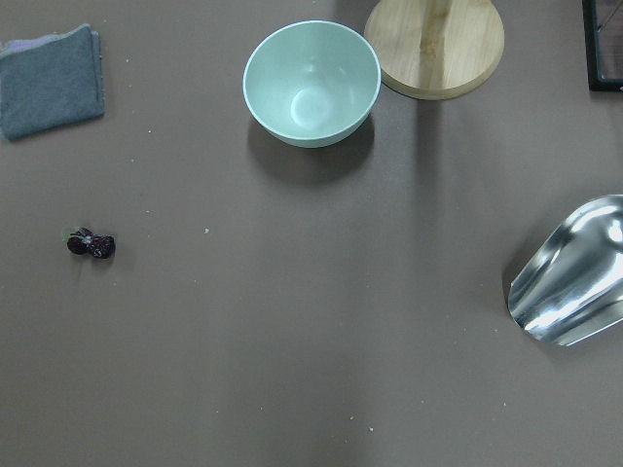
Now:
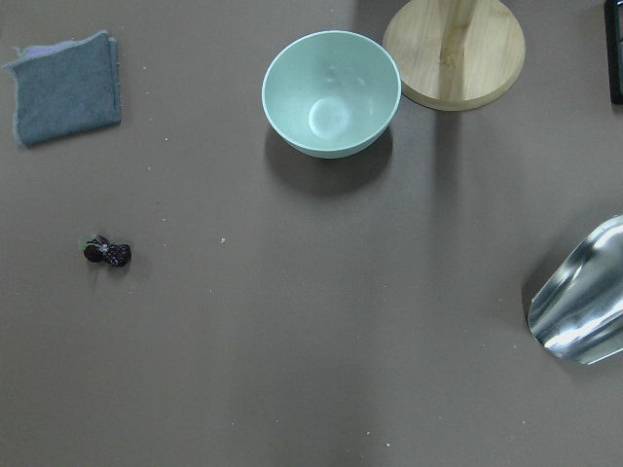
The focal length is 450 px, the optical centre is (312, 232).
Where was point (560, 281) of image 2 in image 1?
[538, 265]
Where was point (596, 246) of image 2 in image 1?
[573, 230]
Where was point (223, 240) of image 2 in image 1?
[207, 231]
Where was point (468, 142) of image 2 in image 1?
[449, 130]
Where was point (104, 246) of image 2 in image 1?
[88, 238]
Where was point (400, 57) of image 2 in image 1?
[381, 47]
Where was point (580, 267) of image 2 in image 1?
[558, 251]
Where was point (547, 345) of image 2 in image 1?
[527, 328]
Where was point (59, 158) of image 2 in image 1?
[43, 151]
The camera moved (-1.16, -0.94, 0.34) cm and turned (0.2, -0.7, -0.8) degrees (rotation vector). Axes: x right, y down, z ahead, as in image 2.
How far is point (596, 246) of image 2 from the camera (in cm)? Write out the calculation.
Match in image 1: (573, 230)
Lens distortion: small
With the camera's turn undone = (573, 230) rotated by (-0.2, 0.7, 0.8) degrees = (580, 235)
Shift in x = 580 - 596 = -16 px
Pixels from centre = 580 - 312 = 268 px
Depth = (focal length * move right - pixels from centre * move ahead) / shift = (450 * (-1.16) - 268 * 0.34) / (-16) = (-522 - 91.12) / (-16) = -613.12 / (-16) = 38.3 cm
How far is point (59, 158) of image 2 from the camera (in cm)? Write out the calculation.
Match in image 1: (43, 151)
Lens distortion: small
With the camera's turn undone = (43, 151) rotated by (-0.2, 0.7, 0.8) degrees = (52, 150)
Shift in y = 150 - 158 = -8 px, too small to triangulate
Depth by eye ~ 51.1 cm
